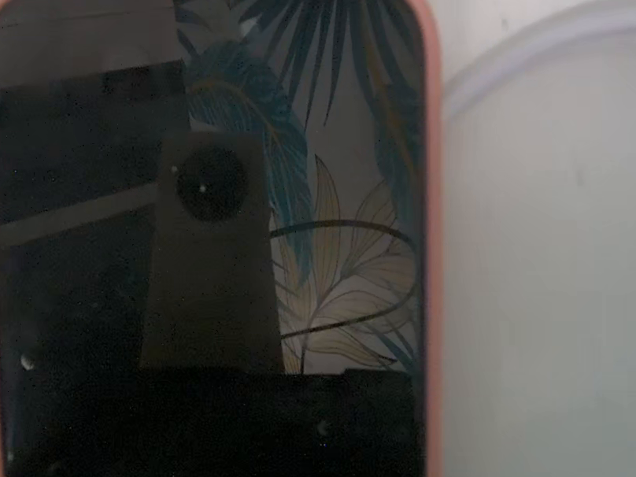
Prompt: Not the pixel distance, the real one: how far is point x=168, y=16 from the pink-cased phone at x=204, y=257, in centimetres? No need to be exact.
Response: 4 centimetres or so.

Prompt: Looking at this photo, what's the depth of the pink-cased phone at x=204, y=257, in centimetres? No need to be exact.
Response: 8 centimetres.

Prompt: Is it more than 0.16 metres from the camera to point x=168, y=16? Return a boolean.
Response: false

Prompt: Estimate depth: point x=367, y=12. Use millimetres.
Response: I'd estimate 84 millimetres.

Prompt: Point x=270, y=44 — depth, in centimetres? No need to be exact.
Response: Depth: 8 centimetres.

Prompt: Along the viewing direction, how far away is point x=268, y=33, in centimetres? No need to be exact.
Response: Looks like 8 centimetres.

